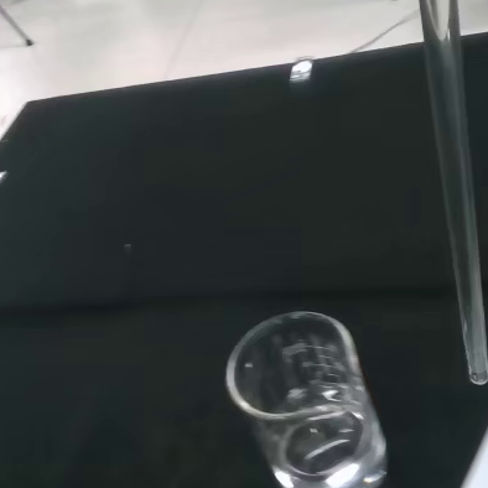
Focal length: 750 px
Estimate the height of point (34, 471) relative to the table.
0.0 centimeters

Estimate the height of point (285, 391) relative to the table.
4.5 centimeters

